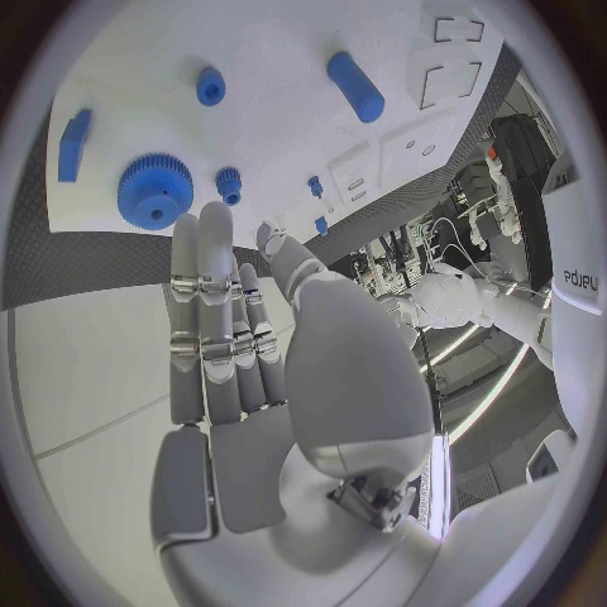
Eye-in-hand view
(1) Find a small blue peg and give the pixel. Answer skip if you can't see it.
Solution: (x=228, y=186)
